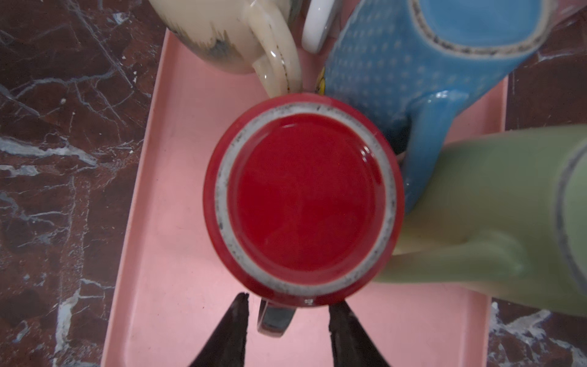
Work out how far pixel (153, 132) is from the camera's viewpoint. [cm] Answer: 15.7
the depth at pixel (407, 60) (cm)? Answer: 7.5
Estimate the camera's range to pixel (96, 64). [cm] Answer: 17.1
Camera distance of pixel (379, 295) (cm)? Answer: 16.1
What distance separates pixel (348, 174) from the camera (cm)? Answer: 8.2
